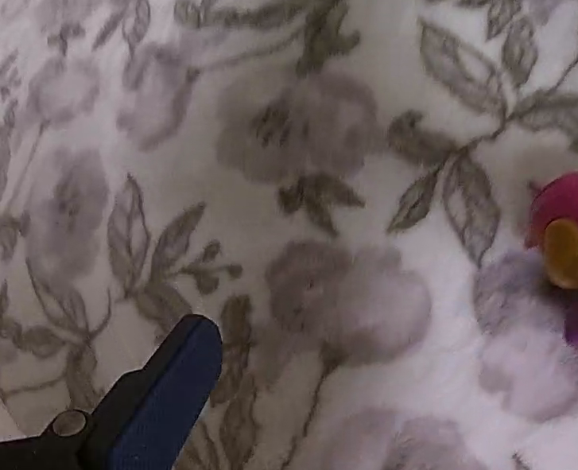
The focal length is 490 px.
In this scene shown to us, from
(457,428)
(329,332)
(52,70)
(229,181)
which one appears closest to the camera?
(457,428)

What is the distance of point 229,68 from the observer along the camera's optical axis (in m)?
0.224

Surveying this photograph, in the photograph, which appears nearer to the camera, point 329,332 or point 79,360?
point 329,332

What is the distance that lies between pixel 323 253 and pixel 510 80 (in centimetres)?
10.6

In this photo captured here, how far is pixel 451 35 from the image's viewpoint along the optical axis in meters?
0.193

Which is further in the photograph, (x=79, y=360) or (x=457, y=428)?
(x=79, y=360)

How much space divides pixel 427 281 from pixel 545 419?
0.223 ft

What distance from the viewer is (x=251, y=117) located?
21.3cm

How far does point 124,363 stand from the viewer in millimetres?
206

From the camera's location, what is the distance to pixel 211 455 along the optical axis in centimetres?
18.4

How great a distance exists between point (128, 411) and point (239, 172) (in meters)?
0.138

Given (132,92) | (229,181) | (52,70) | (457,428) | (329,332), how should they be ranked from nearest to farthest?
(457,428)
(329,332)
(229,181)
(132,92)
(52,70)

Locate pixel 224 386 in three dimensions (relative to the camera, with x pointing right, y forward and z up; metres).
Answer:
(-0.028, 0.189, -0.060)

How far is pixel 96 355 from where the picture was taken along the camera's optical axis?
0.694 feet

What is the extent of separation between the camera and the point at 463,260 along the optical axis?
6.72 inches

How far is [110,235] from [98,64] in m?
0.104

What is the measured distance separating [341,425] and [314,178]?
9.7 centimetres

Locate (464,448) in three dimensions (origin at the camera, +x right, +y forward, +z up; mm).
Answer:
(58, 155, -78)

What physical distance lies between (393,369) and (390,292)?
2.9 centimetres

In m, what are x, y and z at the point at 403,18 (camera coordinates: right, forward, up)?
(0.049, 0.203, 0.099)

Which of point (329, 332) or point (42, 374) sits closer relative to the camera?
point (329, 332)

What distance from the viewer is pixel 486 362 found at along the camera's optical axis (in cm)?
16.0

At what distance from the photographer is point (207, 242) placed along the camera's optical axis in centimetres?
20.6
